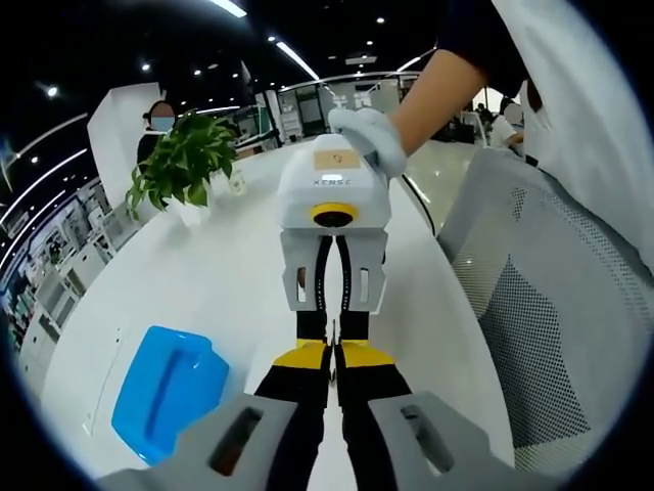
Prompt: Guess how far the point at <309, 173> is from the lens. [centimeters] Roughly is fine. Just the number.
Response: 11

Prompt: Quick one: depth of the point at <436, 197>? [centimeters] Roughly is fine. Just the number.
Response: 242

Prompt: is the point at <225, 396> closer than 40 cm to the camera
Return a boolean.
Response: True

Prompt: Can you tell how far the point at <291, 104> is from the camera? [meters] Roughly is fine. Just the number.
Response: 4.83

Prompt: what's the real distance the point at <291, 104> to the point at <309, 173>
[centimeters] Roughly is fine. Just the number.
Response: 612

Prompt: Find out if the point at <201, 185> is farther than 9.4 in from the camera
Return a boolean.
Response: True

